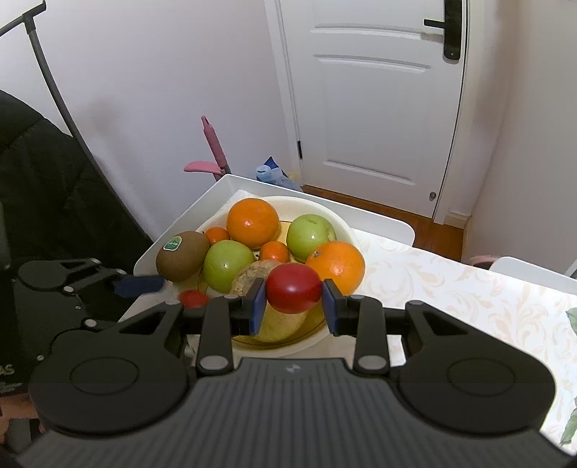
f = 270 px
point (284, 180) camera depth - 1.010 m
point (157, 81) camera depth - 0.655 m
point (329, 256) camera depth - 0.226 m
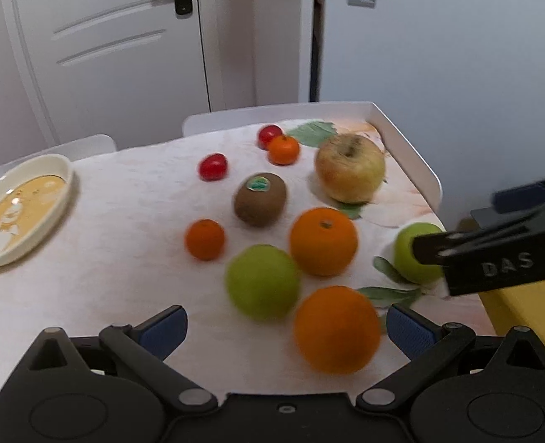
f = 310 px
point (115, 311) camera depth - 0.239 m
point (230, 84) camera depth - 1.210 m
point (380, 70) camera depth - 0.461 m
